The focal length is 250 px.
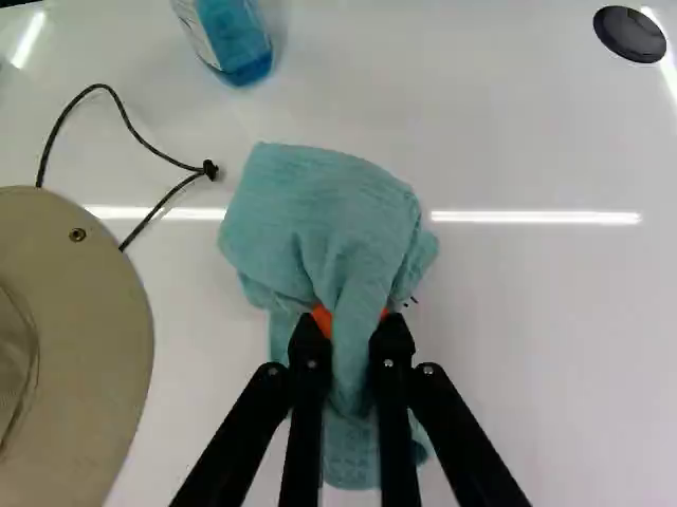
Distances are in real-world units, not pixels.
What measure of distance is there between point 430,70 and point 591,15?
223 millimetres

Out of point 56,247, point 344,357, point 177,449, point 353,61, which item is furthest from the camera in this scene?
point 353,61

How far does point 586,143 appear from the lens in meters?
0.238

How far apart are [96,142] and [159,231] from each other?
0.125m

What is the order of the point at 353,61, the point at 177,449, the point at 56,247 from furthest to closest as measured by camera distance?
the point at 353,61, the point at 56,247, the point at 177,449

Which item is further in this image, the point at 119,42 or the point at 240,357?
the point at 119,42

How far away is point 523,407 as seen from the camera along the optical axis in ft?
0.608

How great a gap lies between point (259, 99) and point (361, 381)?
274 mm

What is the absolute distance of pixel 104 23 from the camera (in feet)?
0.900

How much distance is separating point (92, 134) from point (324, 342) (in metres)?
0.322

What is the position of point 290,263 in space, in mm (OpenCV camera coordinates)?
(-35, 0, 155)

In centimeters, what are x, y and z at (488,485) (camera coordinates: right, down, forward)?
(4.5, 7.1, 7.9)

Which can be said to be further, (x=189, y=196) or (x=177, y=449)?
(x=189, y=196)

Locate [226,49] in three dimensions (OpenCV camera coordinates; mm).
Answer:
(-106, -189, 219)

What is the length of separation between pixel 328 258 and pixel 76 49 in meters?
0.403

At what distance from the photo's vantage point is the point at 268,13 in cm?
27.9

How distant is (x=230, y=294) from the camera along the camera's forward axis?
0.208 metres

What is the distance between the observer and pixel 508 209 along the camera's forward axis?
0.223 meters

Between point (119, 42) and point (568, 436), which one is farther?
point (119, 42)

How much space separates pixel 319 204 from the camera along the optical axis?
155mm

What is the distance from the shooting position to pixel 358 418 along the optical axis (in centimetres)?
12.1

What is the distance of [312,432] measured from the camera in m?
0.096

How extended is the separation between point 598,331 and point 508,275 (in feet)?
0.269
